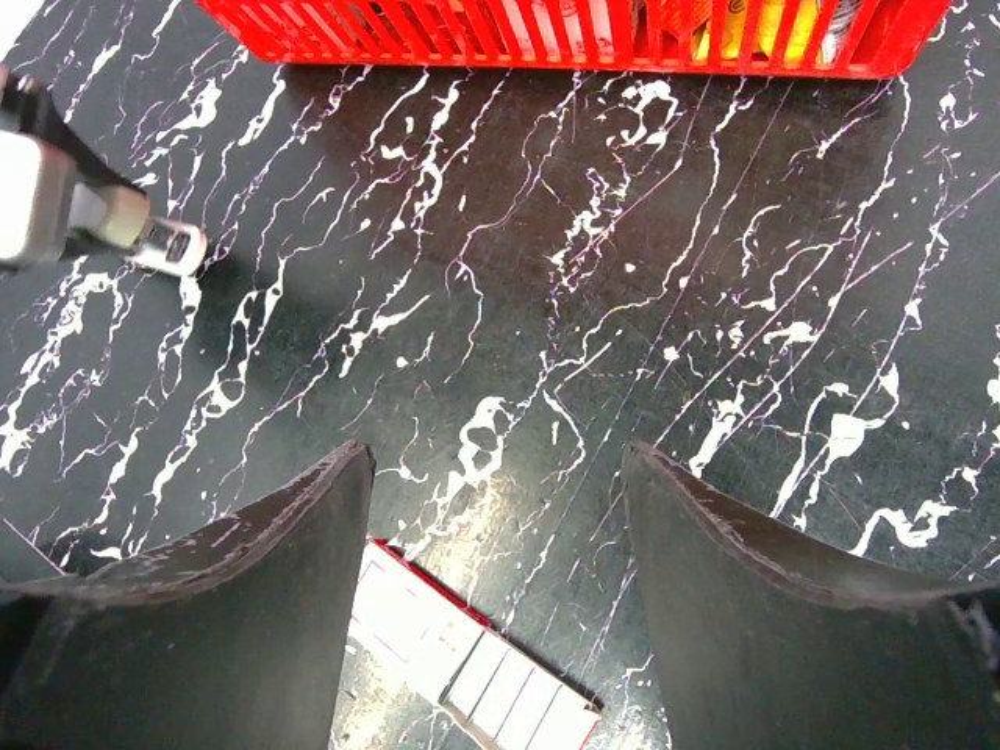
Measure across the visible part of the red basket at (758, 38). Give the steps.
Physical size ≈ 37.0 cm
Edge pixels: (238, 39), (927, 39)
Apparent size = 927 - 238 = 689 px
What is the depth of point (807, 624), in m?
0.060
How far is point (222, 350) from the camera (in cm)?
35.7
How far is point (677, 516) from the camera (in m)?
0.102
